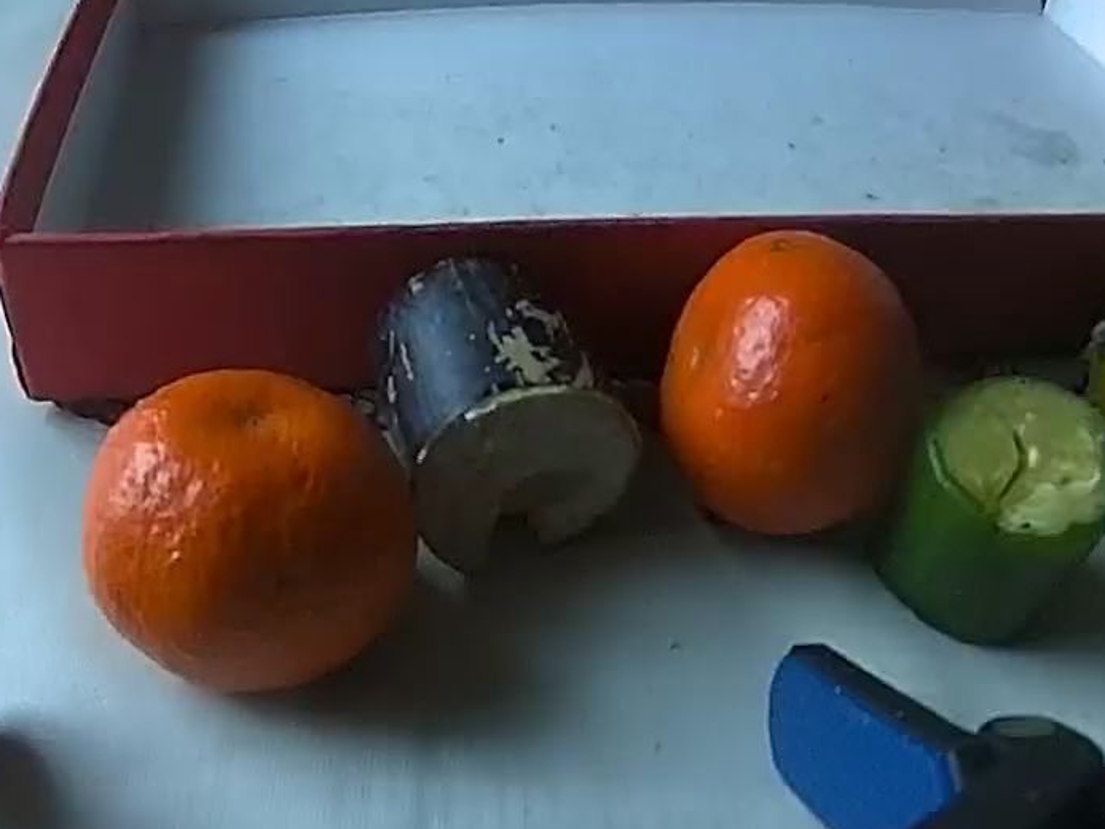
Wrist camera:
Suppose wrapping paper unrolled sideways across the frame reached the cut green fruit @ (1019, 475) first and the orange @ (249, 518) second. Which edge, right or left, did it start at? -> right
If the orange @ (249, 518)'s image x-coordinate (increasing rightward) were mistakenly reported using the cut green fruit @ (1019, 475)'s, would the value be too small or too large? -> too large
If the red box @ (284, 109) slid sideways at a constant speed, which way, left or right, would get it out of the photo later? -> right
